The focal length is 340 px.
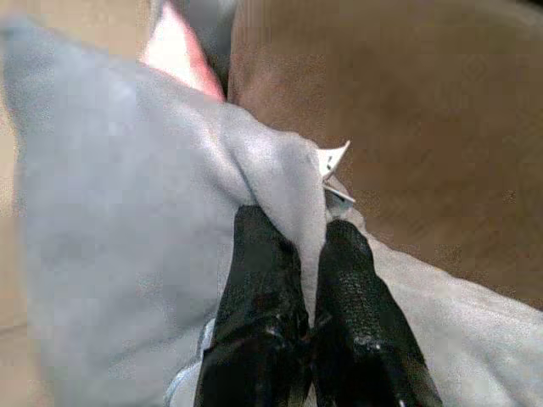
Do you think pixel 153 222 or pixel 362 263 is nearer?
pixel 362 263

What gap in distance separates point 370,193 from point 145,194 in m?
0.14

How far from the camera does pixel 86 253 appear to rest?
0.399ft

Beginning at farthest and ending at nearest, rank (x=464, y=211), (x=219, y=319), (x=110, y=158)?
(x=464, y=211), (x=110, y=158), (x=219, y=319)

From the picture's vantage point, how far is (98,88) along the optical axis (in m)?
0.14

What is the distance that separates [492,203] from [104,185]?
20.6cm

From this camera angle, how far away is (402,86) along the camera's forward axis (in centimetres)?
25.8

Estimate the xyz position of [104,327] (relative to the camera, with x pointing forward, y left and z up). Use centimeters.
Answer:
(11.4, 5.6, -4.2)

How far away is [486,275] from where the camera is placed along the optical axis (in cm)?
17.9

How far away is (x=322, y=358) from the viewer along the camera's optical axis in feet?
0.21

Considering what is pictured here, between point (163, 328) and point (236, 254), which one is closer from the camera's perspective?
point (236, 254)

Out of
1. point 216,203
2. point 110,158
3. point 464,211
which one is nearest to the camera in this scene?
point 216,203

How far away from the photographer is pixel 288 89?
0.891 feet

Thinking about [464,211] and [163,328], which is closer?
[163,328]

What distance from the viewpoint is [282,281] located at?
63 millimetres

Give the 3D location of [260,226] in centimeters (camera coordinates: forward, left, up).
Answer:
(7.6, 0.3, -0.6)

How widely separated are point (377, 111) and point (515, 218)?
0.359 ft

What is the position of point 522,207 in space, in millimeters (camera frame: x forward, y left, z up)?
(201, -147, -3)

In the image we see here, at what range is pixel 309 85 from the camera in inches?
10.56

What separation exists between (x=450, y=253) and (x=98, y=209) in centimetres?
17.3

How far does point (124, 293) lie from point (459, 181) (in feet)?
0.64

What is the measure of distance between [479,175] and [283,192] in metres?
0.18

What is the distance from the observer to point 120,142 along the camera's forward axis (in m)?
0.13
